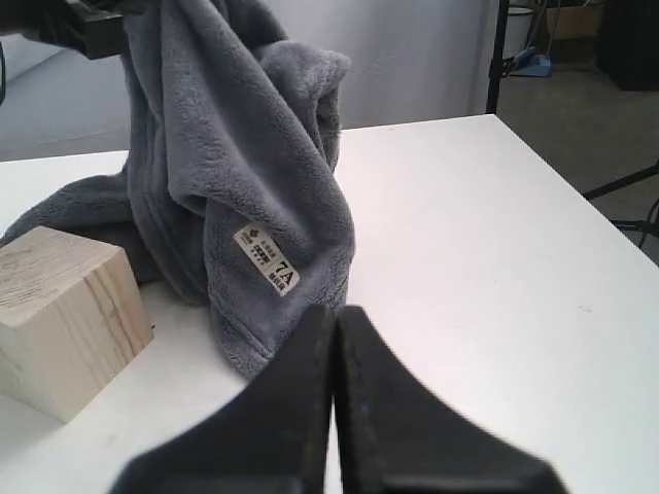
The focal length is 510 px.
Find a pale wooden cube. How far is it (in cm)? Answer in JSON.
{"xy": [65, 316], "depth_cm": 28.7}
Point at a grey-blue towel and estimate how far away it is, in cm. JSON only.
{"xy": [233, 165], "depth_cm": 29.4}
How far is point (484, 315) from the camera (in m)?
0.363
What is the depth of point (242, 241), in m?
0.321
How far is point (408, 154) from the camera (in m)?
0.589
